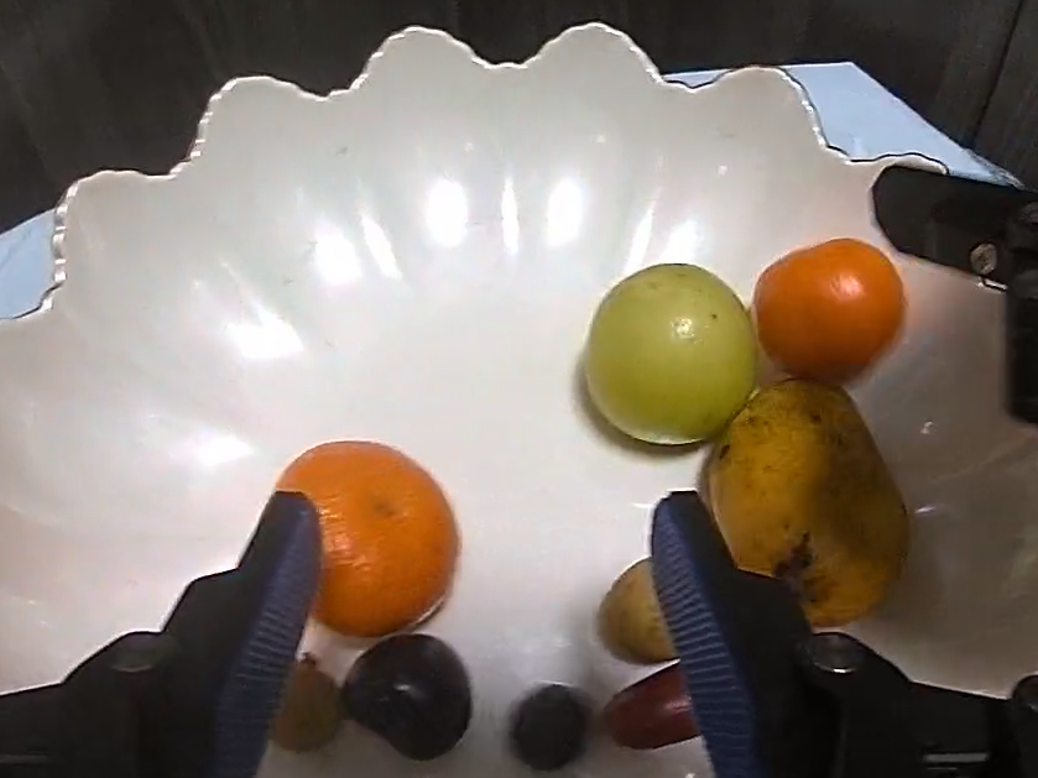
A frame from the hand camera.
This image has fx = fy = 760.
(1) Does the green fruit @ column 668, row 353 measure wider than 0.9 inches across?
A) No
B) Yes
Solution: B
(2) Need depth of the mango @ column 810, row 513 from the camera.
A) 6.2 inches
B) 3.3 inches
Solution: A
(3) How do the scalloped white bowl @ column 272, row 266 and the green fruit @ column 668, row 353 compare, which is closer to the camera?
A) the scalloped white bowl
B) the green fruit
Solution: B
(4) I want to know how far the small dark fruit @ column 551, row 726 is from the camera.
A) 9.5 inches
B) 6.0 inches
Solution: B
